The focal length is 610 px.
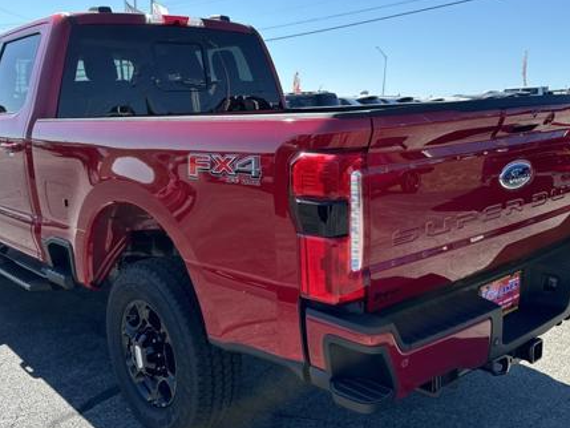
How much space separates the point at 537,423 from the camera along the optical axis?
3.03 m

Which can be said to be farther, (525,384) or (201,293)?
(525,384)

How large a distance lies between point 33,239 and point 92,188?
1.05 m

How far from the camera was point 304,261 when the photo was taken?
2026 millimetres

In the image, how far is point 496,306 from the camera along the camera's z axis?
7.73ft

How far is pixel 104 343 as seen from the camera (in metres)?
4.24

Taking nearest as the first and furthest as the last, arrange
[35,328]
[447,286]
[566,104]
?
1. [447,286]
2. [566,104]
3. [35,328]

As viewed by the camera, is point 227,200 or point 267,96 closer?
point 227,200

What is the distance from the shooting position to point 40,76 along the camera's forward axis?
365 centimetres

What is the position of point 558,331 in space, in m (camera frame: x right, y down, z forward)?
(1.86, 0.80, 4.13)

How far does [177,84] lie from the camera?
4.09 m

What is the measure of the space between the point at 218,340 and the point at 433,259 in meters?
0.93

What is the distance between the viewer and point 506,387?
11.2 ft

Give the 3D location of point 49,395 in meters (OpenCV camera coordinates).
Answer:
(-1.37, 1.05, 3.47)

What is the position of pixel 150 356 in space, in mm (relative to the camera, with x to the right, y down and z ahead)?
(-668, 711, 2984)

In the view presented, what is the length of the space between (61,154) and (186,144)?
1.18 metres

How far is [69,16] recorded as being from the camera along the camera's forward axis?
3698mm

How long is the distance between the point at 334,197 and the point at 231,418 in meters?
1.70

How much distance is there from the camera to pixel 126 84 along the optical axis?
12.8 feet

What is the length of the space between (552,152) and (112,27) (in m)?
2.70

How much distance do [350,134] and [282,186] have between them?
0.29 metres

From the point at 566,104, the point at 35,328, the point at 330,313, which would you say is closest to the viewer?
the point at 330,313

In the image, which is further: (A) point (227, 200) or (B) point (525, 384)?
(B) point (525, 384)
